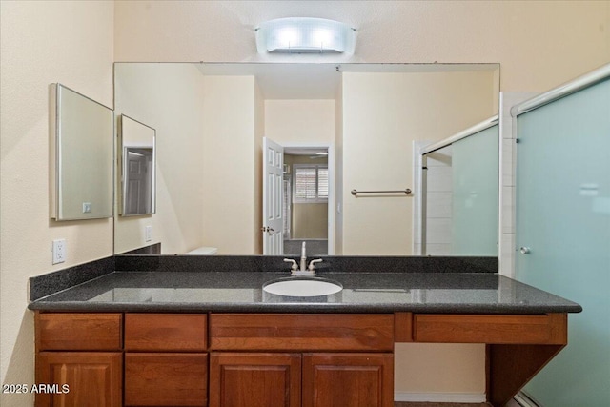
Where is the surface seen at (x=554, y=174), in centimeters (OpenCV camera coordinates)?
(117, -13, 170)

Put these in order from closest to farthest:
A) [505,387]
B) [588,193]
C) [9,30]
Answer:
[9,30]
[588,193]
[505,387]

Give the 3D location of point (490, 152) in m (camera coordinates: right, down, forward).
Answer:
(1.01, -0.28, 1.96)

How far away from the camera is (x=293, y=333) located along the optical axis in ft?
4.54

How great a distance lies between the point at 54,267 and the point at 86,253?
0.22 meters

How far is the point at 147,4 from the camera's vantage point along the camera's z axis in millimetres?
1936

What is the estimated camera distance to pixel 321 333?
138 centimetres

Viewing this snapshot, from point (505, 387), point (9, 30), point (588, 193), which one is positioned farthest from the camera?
point (505, 387)

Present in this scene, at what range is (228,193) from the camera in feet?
6.54

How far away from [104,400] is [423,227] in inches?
65.2

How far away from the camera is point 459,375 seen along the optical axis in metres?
2.04

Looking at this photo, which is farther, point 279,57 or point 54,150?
point 279,57

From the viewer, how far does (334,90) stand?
6.58 ft

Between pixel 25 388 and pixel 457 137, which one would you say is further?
pixel 457 137

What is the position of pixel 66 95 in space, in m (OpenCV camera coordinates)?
(-0.98, -0.44, 1.48)

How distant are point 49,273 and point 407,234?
1665 mm

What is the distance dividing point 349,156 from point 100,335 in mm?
1411

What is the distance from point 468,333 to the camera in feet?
4.53

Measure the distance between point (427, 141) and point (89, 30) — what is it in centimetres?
177

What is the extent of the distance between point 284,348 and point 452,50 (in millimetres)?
1739

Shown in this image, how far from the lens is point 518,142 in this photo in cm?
190

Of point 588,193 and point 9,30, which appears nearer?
point 9,30

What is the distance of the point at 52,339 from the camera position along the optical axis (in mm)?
1384
